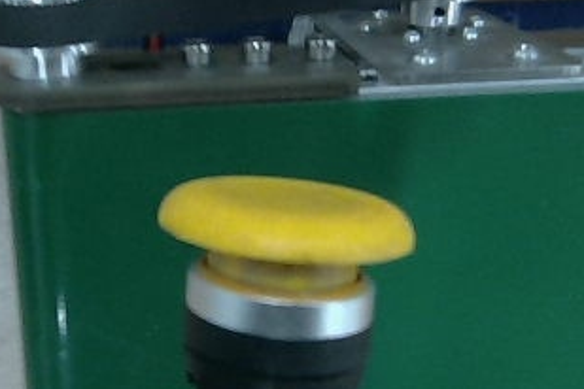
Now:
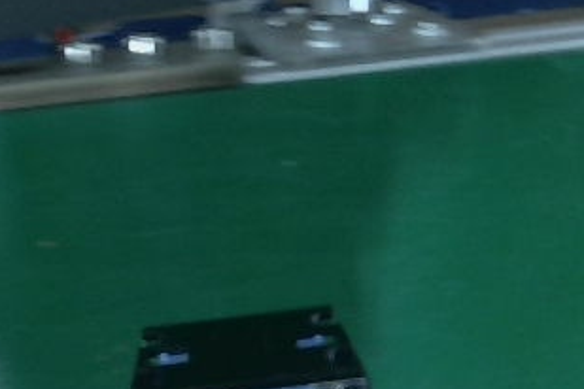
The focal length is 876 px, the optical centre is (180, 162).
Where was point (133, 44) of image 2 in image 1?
[243, 46]
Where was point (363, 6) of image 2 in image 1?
[456, 20]
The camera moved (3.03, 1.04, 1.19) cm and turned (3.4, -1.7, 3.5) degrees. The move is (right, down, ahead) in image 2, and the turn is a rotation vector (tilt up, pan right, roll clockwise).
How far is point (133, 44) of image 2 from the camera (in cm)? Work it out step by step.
Same point in image 1: (243, 46)
Lens distortion: small
Corrected for the turn = (243, 46) rotated by (-3.4, 1.7, -3.5) degrees = (263, 94)
Parallax in x = 263 - 133 = 130 px
Pixels from centre = 263 - 180 = 83 px
Depth = (focal length * move right - pixels from centre * move ahead) / parallax = (876 * 3.03 - 83 * 1.19) / 130 = (2654.28 - 98.77) / 130 = 2555.51 / 130 = 19.7 cm
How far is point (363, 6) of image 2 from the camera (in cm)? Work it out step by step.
Same point in image 1: (456, 20)
Lens distortion: small
Corrected for the turn = (456, 20) rotated by (-3.4, 1.7, -3.5) degrees = (475, 54)
Parallax in x = 475 - 363 = 112 px
Pixels from centre = 475 - 180 = 295 px
Depth = (focal length * move right - pixels from centre * move ahead) / parallax = (876 * 3.03 - 295 * 1.19) / 112 = (2654.28 - 351.05) / 112 = 2303.23 / 112 = 20.6 cm
